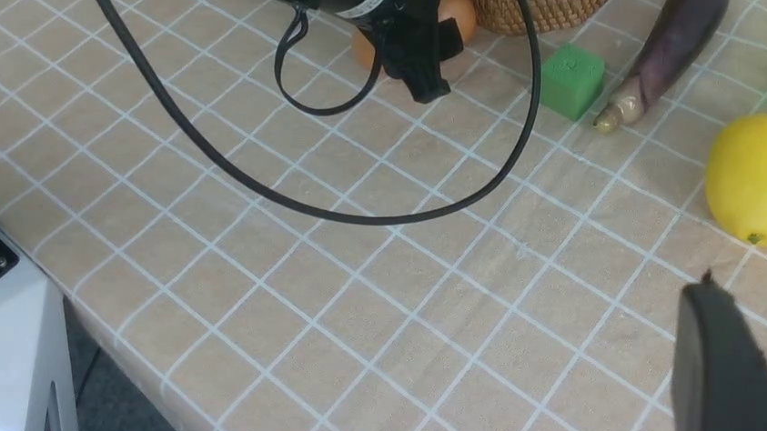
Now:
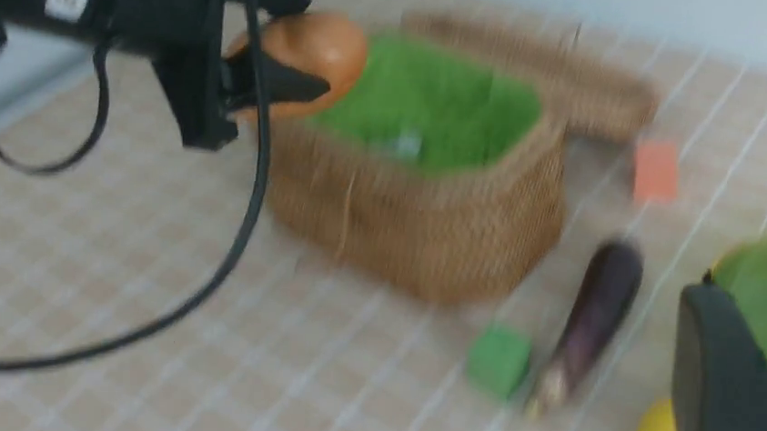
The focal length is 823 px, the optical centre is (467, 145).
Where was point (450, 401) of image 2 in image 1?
[518, 121]
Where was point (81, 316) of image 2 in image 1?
[149, 29]
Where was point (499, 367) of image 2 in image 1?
[570, 88]
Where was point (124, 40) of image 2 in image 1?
moved
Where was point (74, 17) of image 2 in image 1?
moved
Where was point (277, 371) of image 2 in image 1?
[345, 87]
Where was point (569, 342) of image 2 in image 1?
[644, 66]
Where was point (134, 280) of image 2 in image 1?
out of view
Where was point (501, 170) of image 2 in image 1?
out of view
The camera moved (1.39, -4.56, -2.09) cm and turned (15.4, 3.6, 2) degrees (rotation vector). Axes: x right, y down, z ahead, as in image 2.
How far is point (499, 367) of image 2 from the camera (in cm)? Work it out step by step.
Match in image 1: (570, 88)
Lens distortion: small
Without the rotation = (570, 88) rotated by (-15.4, -3.6, -2) degrees = (521, 308)
Shift in y = 308 - 367 = -59 px
Pixels from centre = 308 - 145 = 163 px
Depth = (focal length * move down - pixels from centre * move ahead) / shift = (823 * (-4.56) - 163 * (-2.09)) / (-59) = (-3752.88 - (-340.67)) / (-59) = -3412.21 / (-59) = 57.8 cm
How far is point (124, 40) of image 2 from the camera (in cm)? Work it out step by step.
Match in image 1: it moved, so can't triangulate
Depth: about 40.0 cm
